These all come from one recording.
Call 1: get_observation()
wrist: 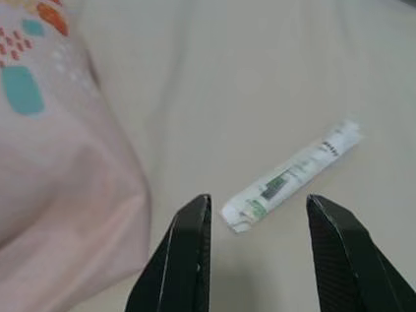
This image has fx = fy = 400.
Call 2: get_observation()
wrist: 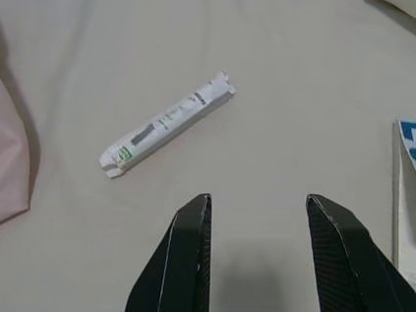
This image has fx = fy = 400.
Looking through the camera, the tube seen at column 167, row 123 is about thirty-seven centimetres away.
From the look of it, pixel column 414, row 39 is forty centimetres from the camera.
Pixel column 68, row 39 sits forty-seven centimetres from the camera.
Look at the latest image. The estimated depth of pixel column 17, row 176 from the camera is thirty-seven centimetres.
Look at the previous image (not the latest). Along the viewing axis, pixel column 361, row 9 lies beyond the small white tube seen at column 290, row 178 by twelve centimetres.
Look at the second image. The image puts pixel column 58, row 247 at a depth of thirty-five centimetres.
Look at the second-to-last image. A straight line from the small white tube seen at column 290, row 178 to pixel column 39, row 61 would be twenty-two centimetres long.
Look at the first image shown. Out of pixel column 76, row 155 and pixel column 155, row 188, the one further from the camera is pixel column 155, row 188.
